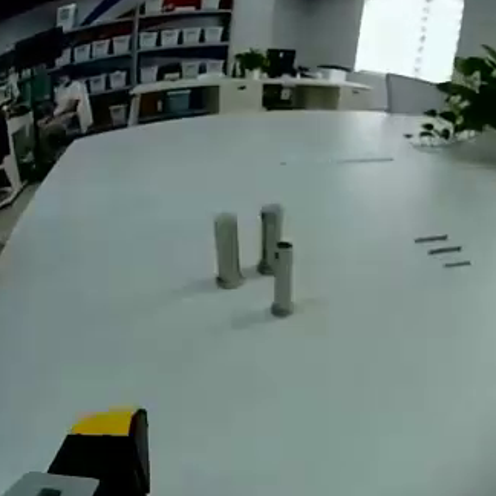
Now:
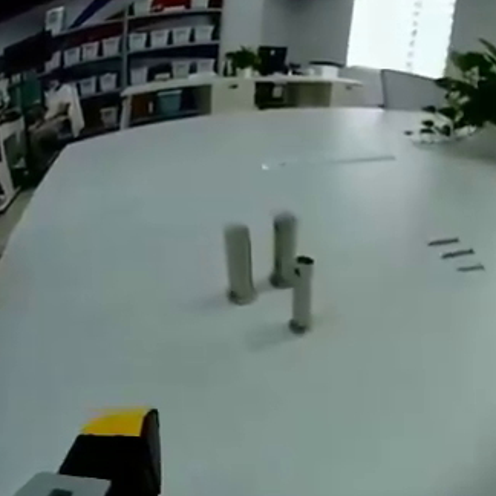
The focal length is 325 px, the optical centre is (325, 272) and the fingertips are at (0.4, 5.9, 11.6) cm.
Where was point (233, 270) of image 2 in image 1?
[221, 257]
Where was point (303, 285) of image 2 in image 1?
[283, 269]
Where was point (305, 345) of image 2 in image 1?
[288, 331]
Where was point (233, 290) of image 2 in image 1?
[221, 275]
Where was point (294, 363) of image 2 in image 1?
[278, 349]
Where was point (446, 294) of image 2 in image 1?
[431, 289]
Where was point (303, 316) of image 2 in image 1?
[285, 300]
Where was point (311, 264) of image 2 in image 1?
[290, 248]
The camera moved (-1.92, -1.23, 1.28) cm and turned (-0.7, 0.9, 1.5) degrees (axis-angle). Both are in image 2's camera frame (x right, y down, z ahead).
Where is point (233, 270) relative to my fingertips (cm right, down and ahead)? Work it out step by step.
Same point in image 1: (221, 257)
Lens distortion: too large to triangulate
Depth ≈ 24.8 cm
Right of the camera ≈ -7.3 cm
Down from the camera ≈ -0.2 cm
Offset = (right, down, depth) − fingertips = (-7.3, -0.2, 24.8) − (0.4, 5.9, 11.6) = (-7.7, -6.1, 13.2) cm
Between the fingers? no
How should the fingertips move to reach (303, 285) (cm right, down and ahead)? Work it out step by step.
Same point in image 1: (283, 269)
Lens distortion: small
Corrected for the turn = (283, 269) rotated by (0.7, -0.9, -1.5) degrees = (278, 266)
Disparity in x = 278 − 303 = -25 px
Pixels from centre = 278 − 325 = -47 px
Depth = (focal length × move right − pixels from centre × move ahead) / disparity = (325 × (-1.92) − (-47) × 1.28) / (-25) = (-624 − (-60.16)) / (-25) = -563.84 / (-25) = 22.6 cm
Right of the camera = (x − centre x) × depth / focal length = (303 − 325) × 22.6 / 325 = -1.5 cm
Down from the camera = (y − centre y) × depth / focal length = (285 − 272) × 22.6 / 325 = 0.9 cm
Offset = (right, down, depth) − fingertips = (-1.5, 0.9, 22.6) − (0.4, 5.9, 11.6) = (-1.9, -5.0, 11.0) cm
Between the fingers? no
